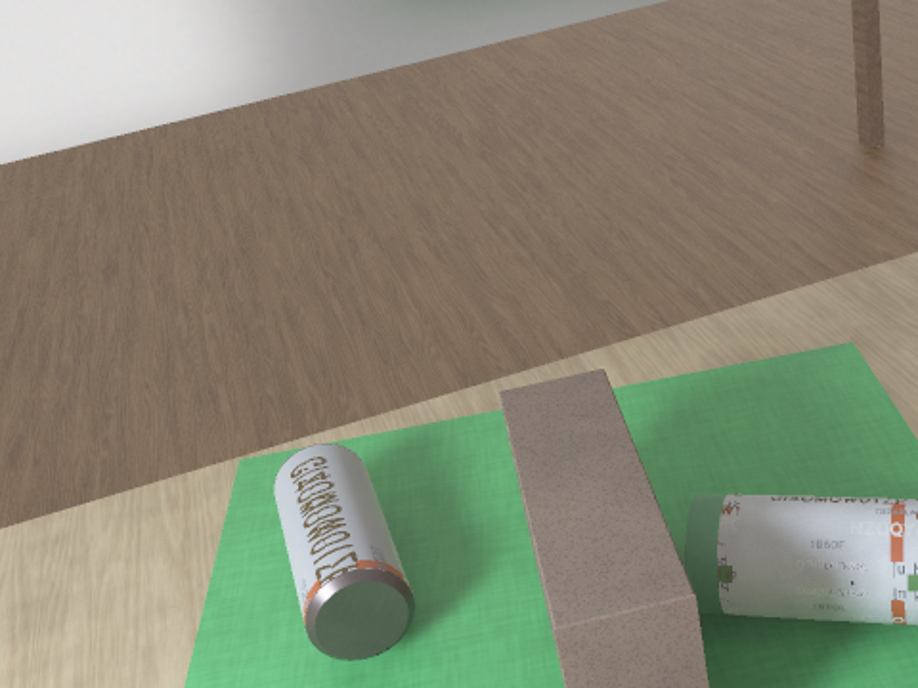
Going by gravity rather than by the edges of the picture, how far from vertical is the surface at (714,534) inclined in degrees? 58
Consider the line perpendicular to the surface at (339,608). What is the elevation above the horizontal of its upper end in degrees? 0
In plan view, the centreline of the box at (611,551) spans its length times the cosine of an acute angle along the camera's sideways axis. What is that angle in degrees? 85
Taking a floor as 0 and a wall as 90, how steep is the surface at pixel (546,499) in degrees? 0
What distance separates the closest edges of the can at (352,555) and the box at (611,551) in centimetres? 6.2
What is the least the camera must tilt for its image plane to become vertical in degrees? 27
